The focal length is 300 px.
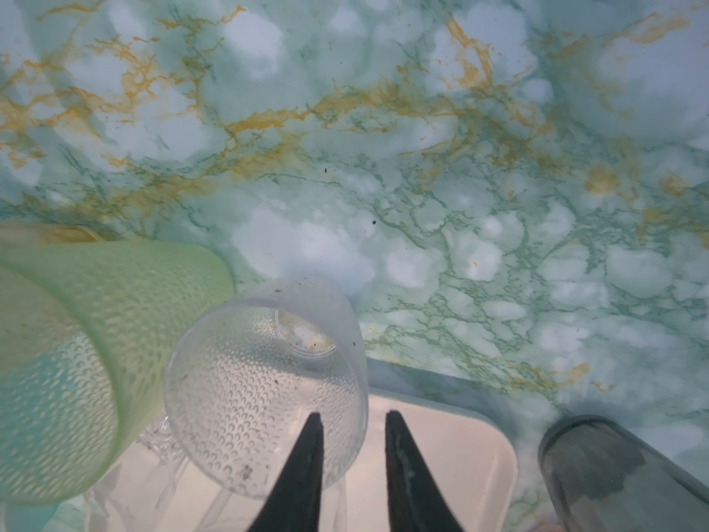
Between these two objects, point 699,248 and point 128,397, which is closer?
point 128,397

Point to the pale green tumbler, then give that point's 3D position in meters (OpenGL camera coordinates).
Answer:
(19,368), at (-0.136, -0.039, -0.121)

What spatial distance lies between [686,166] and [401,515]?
20.4 cm

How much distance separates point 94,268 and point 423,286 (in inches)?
5.79

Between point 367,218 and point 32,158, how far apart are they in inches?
7.96

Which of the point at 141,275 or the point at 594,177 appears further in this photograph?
the point at 594,177

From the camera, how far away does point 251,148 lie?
0.538 feet

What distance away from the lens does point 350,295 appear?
0.18m

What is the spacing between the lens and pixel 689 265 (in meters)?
0.16

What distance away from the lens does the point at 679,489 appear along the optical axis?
0.13 metres

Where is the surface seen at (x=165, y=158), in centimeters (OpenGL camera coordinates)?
(-10.8, 5.8, -16.9)

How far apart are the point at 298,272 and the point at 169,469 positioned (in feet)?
0.54

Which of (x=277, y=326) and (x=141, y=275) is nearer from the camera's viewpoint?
(x=141, y=275)

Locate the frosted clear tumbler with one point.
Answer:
(267, 382)

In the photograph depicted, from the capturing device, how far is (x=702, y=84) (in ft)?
0.47

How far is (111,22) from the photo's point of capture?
0.16m

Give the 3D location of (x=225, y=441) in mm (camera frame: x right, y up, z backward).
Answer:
(-52, -67, -122)

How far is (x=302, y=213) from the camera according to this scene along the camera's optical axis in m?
0.17

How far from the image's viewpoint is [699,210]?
154 millimetres
